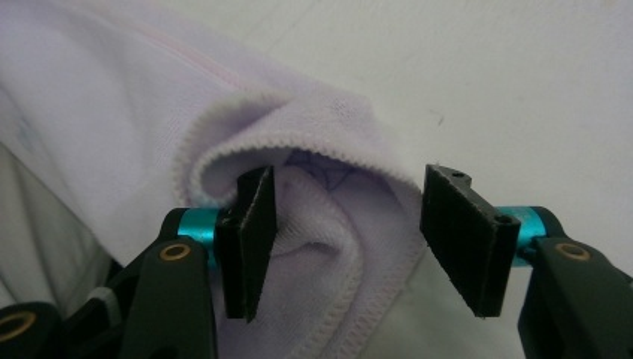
**Question:** Need depth of the towel at (111, 96) from the camera.
**Answer:** 165 mm

**Question:** whats closer to the camera the point at (136, 24) or the point at (545, 331)
**Answer:** the point at (545, 331)

**Question:** what is distance of the point at (553, 112) to the camera
**Answer:** 125 mm

**Question:** What is the range offset of the point at (114, 51) behind the point at (499, 141)?
**Answer:** 54 mm

**Question:** What depth would a depth sensor at the camera report for the point at (578, 147)?
**Answer:** 117 mm

**Question:** How far off is the point at (181, 94) from the towel at (111, 96)?
**Answer:** 44 mm

